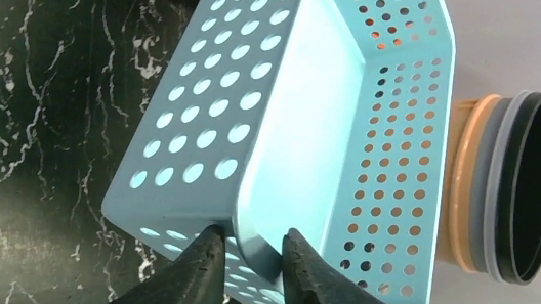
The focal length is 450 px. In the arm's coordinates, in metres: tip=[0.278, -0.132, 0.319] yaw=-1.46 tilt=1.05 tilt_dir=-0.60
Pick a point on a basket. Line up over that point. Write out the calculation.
Basket: pixel (292, 134)
Where the gripper would land: (251, 229)
Gap right in the picture: about 0.133 m
Gap up in the picture: about 0.022 m
Picture right, in the arm's axes = (cos(yaw), sin(yaw)) = (cos(-1.46), sin(-1.46)) = (0.111, -0.994)
Picture up, in the arm's axes = (-sin(yaw), cos(yaw)) = (0.994, 0.111)
Move = gap right * picture right + gap up * picture up = 0.133 * (0.111, -0.994) + 0.022 * (0.994, 0.111) = (0.037, -0.130) m
New position = tip + move = (0.278, -0.132) + (0.037, -0.130) = (0.315, -0.262) m
Distance to move = sqrt(0.037^2 + (-0.130)^2) = 0.135 m
Lined up to begin with (within 0.02 m)? 0.135 >= 0.02, so no
